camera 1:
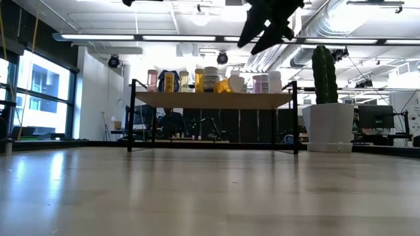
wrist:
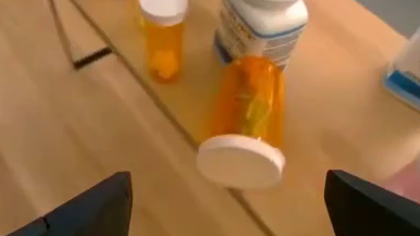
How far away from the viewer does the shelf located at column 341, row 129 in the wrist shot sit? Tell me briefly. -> Roughly 235 mm from the viewpoint.
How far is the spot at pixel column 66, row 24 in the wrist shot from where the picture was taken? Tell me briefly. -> It's 452 mm away.
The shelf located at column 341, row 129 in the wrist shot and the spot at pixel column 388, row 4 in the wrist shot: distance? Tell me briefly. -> Approximately 1924 mm.
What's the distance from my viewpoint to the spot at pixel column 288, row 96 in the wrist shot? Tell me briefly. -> I'd say 244 mm.
